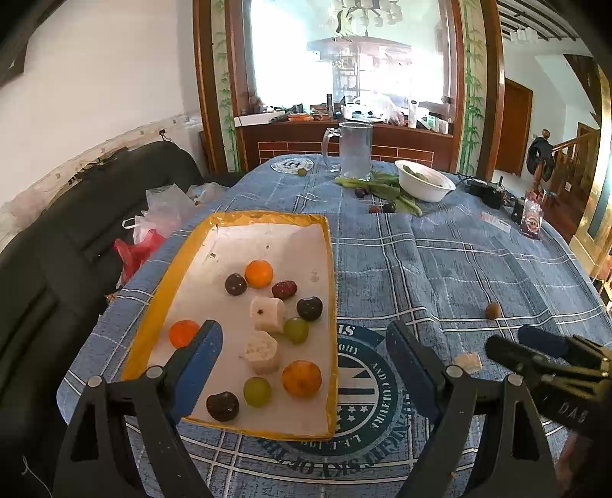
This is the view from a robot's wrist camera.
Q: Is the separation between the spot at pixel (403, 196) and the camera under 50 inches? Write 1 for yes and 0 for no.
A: 1
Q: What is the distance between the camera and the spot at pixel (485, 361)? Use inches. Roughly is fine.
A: 7 inches
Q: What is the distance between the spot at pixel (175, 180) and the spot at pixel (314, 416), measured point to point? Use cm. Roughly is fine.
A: 128 centimeters
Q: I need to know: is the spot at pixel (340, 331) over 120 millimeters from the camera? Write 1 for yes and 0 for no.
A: 1
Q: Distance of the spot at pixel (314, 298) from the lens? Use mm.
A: 245 millimeters
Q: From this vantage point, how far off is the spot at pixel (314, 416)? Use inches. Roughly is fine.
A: 6 inches
